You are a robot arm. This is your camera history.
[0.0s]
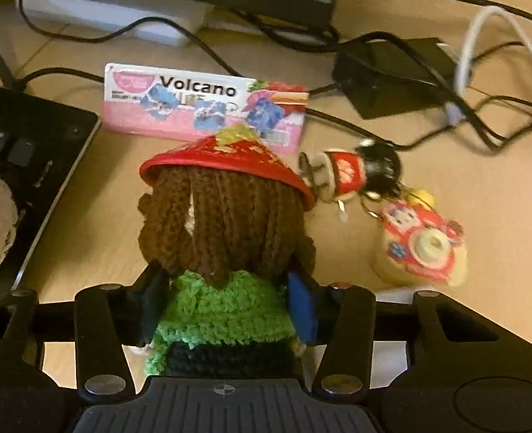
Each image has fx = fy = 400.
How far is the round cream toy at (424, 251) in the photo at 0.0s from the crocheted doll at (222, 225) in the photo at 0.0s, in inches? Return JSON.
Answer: {"result_in": 5}
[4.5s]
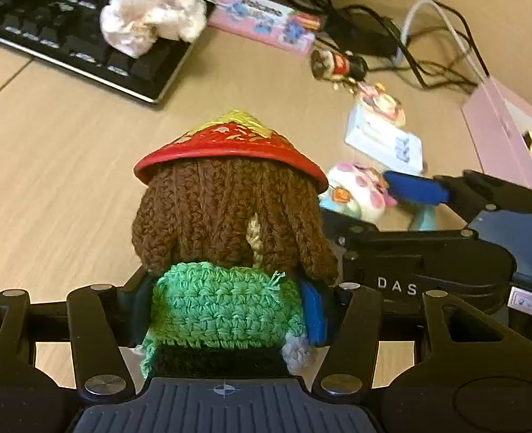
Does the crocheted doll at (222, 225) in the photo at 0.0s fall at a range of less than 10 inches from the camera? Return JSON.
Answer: {"result": true}
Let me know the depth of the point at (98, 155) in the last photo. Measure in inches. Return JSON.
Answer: {"result_in": 9}
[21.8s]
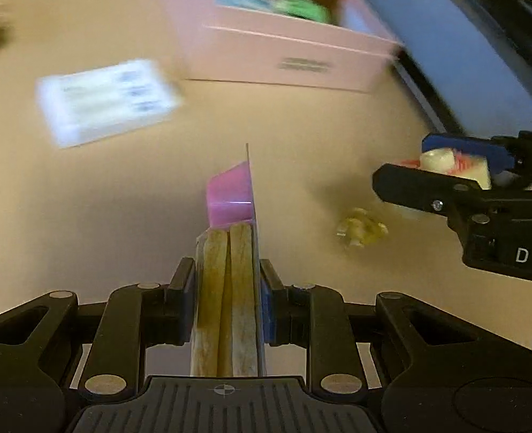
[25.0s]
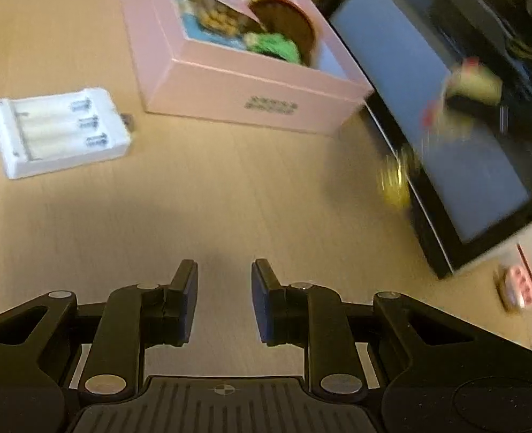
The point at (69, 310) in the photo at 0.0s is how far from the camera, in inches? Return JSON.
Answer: {"result_in": 3}
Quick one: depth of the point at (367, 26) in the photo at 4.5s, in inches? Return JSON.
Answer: {"result_in": 17}
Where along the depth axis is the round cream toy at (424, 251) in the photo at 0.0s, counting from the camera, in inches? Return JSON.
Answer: {"result_in": 8}
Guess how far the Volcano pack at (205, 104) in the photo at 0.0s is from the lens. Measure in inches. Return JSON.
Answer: {"result_in": 9}
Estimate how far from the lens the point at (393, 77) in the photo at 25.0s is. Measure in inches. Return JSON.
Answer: {"result_in": 16}
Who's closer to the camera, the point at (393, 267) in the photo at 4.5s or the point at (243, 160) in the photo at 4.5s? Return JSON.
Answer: {"result": "point at (243, 160) in the photo at 4.5s"}
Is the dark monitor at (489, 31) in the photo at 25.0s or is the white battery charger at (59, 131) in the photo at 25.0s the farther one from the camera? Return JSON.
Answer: {"result": "dark monitor"}
